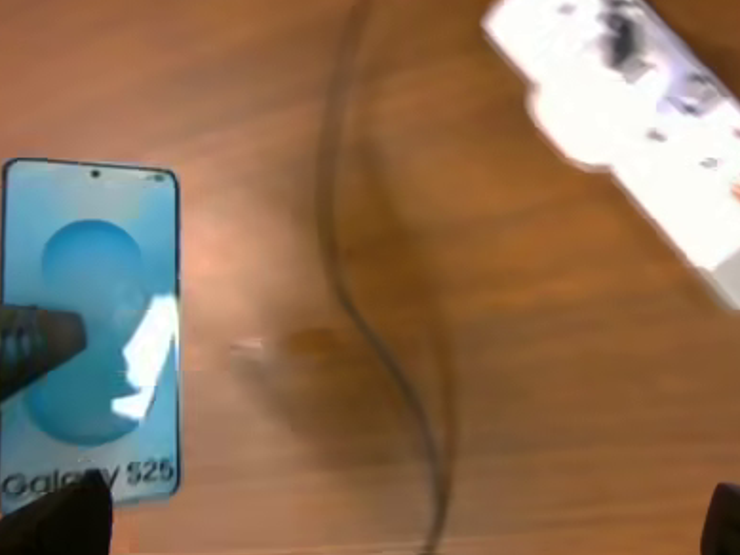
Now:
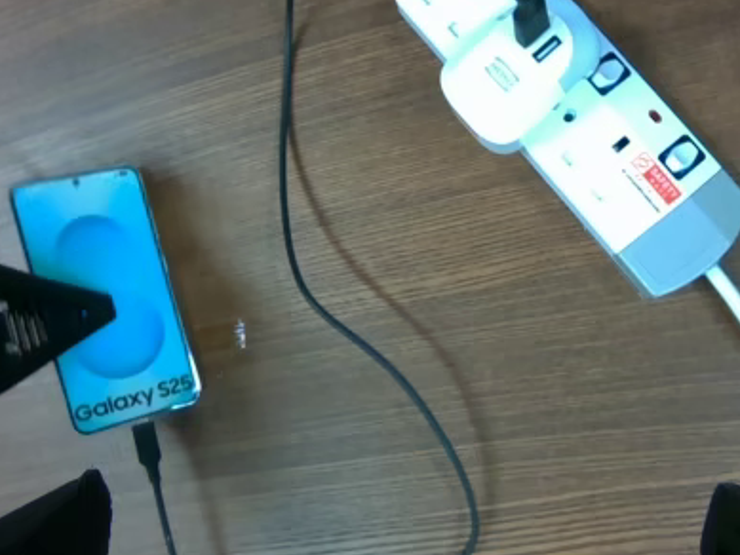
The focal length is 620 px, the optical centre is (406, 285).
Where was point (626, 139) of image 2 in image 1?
[718, 159]
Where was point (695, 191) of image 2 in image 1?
out of view
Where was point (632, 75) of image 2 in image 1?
[725, 96]
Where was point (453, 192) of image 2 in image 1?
[539, 209]
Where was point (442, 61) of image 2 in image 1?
[531, 85]
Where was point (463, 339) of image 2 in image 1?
[546, 350]
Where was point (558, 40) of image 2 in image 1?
[648, 64]
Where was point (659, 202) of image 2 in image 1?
out of view
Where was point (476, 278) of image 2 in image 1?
[560, 291]
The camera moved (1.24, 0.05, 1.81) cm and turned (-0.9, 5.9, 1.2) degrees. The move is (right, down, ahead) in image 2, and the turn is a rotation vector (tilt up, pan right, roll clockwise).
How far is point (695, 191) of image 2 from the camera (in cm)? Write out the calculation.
Match in image 1: out of view, so can't triangulate
Depth ≈ 29.2 cm
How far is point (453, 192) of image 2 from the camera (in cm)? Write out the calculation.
Match in image 1: (539, 209)
Lens distortion: small
With the camera's turn undone = (539, 209) rotated by (0.9, -5.9, -1.2) degrees = (472, 198)
Parallax in x = 472 - 453 = 19 px
Pixels from centre = 472 - 406 = 66 px
Depth = (focal length × move right - pixels from centre × move ahead) / parallax = (620 × 1.24 - 66 × 1.81) / 19 = (768.8 - 119.46) / 19 = 649.34 / 19 = 34.2 cm
